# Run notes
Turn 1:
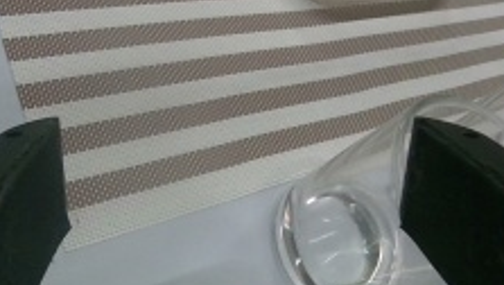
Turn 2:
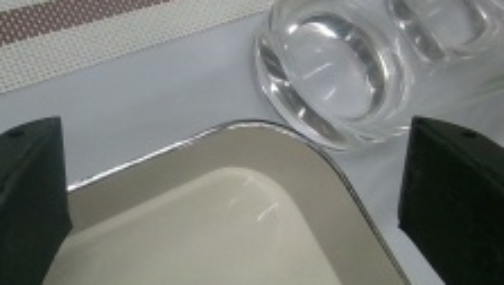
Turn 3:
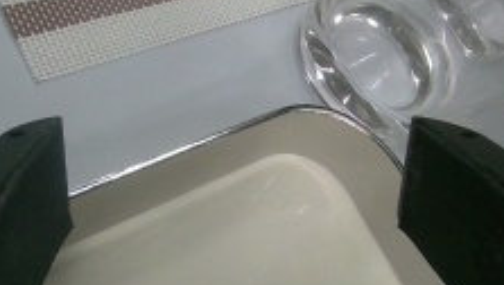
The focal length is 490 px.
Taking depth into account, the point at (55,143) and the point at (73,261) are 47 mm apart.
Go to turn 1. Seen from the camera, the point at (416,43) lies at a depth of 336 mm.
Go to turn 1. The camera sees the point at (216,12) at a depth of 259 mm.
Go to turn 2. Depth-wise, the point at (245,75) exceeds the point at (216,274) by 34 mm.
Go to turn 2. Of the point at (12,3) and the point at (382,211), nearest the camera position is the point at (12,3).
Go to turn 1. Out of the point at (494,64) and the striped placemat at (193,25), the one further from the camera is the point at (494,64).
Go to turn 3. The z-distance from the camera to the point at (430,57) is 182 mm.
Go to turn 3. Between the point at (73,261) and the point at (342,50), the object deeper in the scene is the point at (342,50).
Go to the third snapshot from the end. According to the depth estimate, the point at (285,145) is 249 mm from the camera.
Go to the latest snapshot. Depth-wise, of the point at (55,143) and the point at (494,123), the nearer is the point at (55,143).
